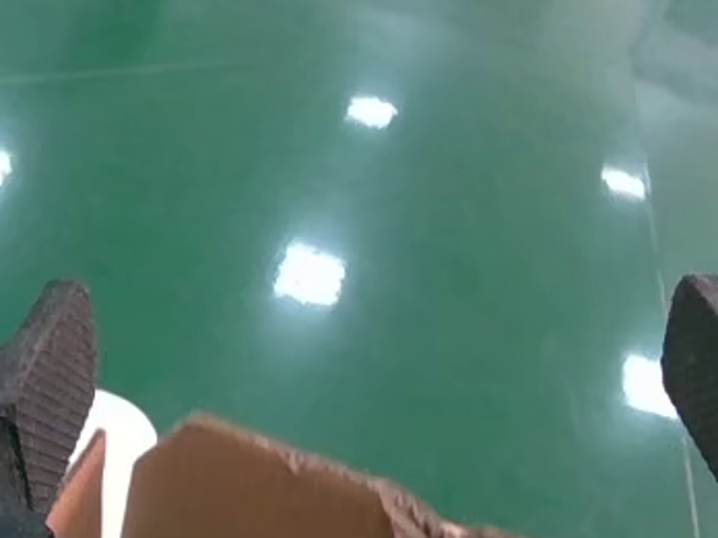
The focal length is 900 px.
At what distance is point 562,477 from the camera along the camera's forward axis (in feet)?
1.953

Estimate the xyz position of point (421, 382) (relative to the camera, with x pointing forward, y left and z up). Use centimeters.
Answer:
(62.4, -4.3, -7.8)

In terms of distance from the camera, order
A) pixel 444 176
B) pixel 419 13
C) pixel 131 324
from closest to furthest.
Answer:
pixel 131 324
pixel 444 176
pixel 419 13

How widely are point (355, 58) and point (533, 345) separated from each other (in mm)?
360

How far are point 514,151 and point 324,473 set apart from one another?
530 millimetres

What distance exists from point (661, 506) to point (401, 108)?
0.423 m

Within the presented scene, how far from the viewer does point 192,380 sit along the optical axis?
583mm

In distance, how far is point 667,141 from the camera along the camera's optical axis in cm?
90.2

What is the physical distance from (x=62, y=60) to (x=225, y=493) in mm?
524

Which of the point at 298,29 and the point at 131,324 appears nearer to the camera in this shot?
the point at 131,324

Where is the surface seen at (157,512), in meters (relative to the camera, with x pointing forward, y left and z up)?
(0.408, 0.092, -0.111)

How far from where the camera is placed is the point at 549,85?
3.033ft

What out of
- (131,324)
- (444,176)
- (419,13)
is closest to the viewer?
(131,324)

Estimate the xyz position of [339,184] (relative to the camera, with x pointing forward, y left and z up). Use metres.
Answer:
(0.749, 0.017, 0.070)

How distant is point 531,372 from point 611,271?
14.4 centimetres

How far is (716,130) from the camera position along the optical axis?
0.934 m

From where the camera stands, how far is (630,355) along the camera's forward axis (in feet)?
2.251

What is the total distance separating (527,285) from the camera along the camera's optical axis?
0.714m

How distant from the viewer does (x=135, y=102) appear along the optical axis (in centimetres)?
76.3

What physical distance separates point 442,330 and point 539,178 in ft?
0.726

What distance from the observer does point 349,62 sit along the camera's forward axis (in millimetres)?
873

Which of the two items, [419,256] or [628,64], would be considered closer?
[419,256]

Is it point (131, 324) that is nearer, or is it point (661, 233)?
point (131, 324)
